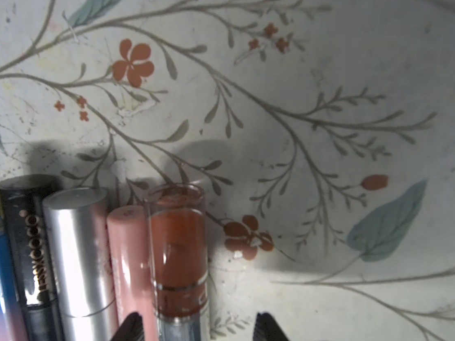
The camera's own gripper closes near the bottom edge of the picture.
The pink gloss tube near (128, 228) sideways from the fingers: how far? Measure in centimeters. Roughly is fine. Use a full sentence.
In the left-right direction, the pink gloss tube near (128, 228) is displaced from the claw by 3 cm to the left.
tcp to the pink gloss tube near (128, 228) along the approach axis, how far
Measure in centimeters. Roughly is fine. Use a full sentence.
The forward offset of the pink gloss tube near (128, 228) from the gripper's fingertips along the tool axis is 2 cm.
